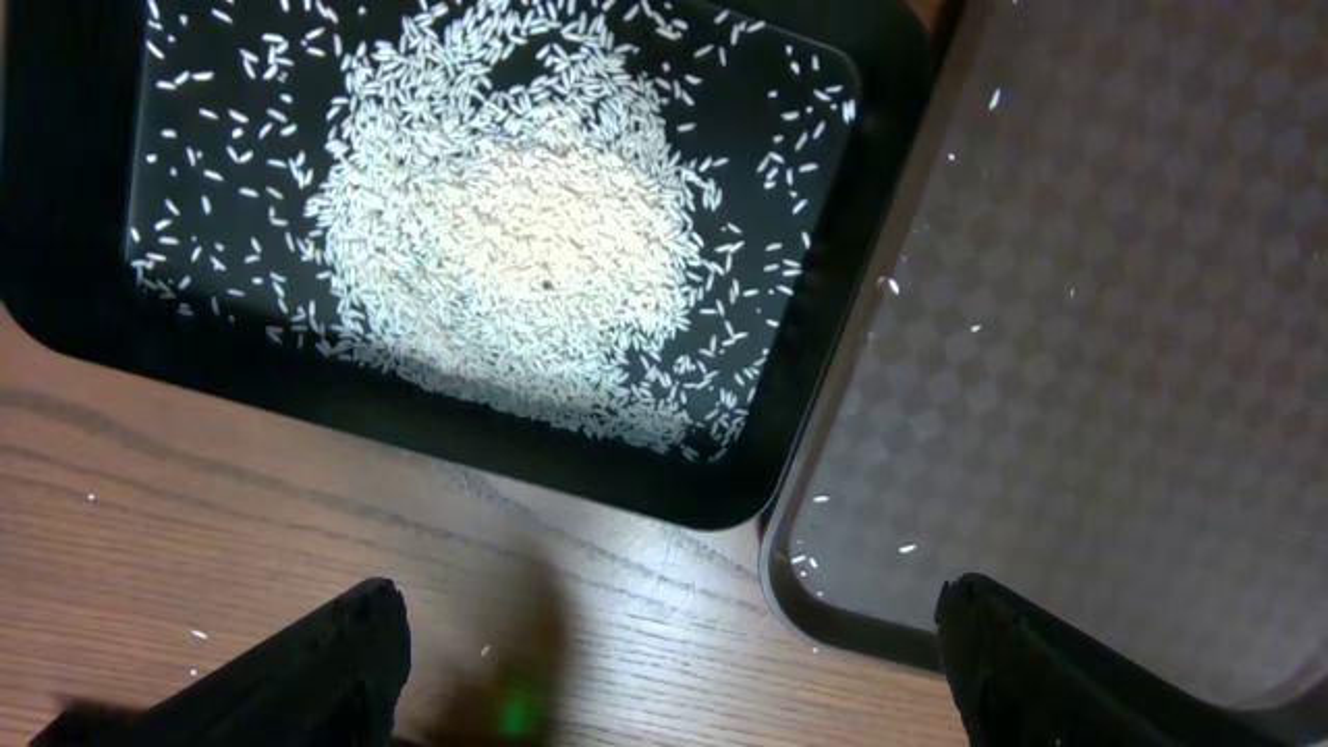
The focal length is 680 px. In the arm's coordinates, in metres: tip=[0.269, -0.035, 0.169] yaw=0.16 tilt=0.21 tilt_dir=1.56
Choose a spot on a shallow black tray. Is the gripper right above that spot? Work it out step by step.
Shallow black tray: pixel (75, 38)
Where the gripper would land: (650, 346)
Offset right in the picture ≈ -0.186 m
Offset up in the picture ≈ 0.106 m
Picture right, in the arm's axes = (cos(yaw), sin(yaw)) = (cos(0.16), sin(0.16)) = (0.987, 0.159)
Picture up, in the arm's axes = (-sin(yaw), cos(yaw)) = (-0.159, 0.987)
Move = offset right × picture right + offset up × picture up = -0.186 × (0.987, 0.159) + 0.106 × (-0.159, 0.987) = (-0.200, 0.075) m
New position = tip + move = (0.269, -0.035) + (-0.200, 0.075) = (0.069, 0.040) m
Length of the move = √((-0.200)² + 0.075²) = 0.214 m
Lined up (within 0.02 m)? 0.214 ≥ 0.02, so no
